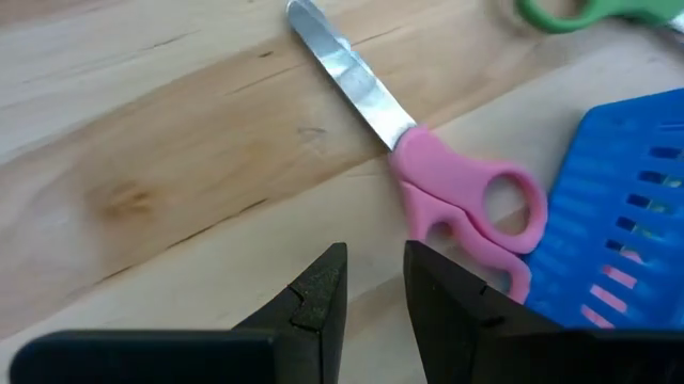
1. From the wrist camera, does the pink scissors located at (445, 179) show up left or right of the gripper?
right
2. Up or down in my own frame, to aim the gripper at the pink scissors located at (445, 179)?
up
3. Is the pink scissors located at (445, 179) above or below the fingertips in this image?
above
